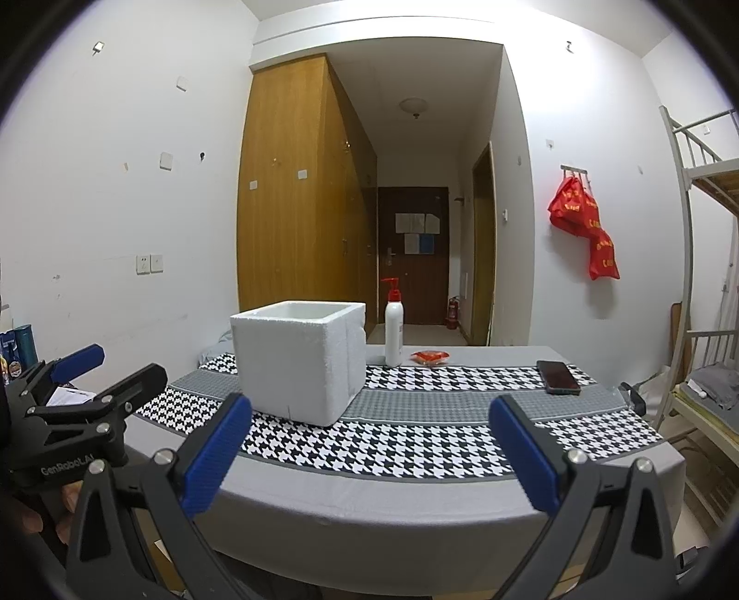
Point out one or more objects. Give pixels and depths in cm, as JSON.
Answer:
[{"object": "black phone", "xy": [558, 376], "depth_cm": 50.3}, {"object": "white pump bottle", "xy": [393, 329], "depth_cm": 62.5}]

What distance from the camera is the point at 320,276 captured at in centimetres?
179.4

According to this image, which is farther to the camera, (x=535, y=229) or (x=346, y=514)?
(x=535, y=229)

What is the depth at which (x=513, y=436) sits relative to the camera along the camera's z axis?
87mm

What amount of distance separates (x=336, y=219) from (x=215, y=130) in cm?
114.1

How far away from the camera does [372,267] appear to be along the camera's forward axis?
12.627ft

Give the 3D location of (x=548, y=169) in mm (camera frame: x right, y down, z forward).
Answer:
(1028, -837, 1240)

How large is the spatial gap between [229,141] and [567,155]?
7.077 ft

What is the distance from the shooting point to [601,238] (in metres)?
1.175

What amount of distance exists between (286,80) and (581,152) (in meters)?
2.054

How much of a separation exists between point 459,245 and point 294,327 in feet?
12.990

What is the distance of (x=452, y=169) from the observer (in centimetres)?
371.1

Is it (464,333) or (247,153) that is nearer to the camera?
(247,153)

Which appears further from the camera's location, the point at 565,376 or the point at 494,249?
the point at 494,249

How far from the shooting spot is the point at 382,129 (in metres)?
2.916

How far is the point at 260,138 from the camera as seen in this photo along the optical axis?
1.582 meters

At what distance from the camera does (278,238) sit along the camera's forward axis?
169.8 centimetres

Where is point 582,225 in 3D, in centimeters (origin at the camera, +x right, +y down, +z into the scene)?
(116.1, -48.9, 117.2)
